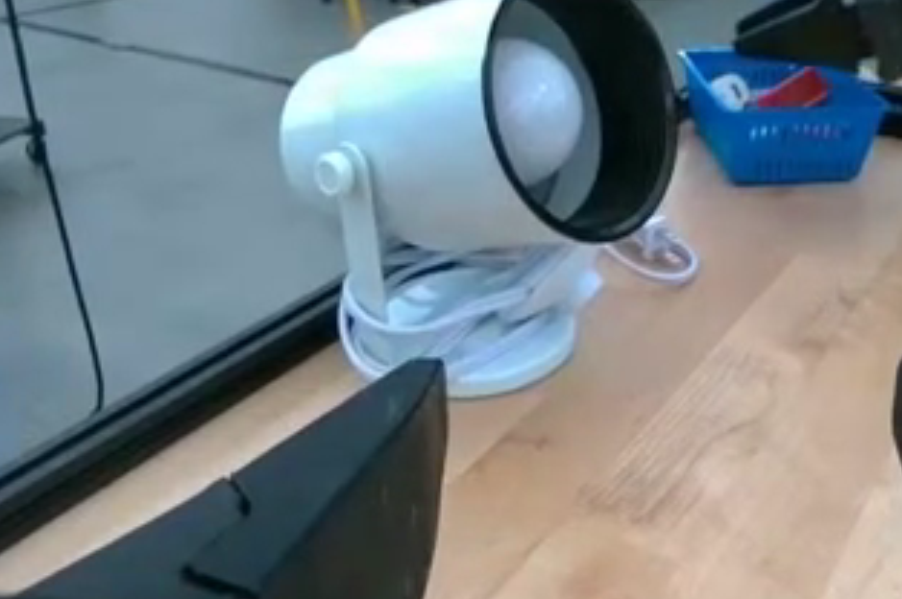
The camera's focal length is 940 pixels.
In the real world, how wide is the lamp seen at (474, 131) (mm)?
I'd estimate 143 mm.
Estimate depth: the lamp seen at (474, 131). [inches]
Roughly 12.6 in.
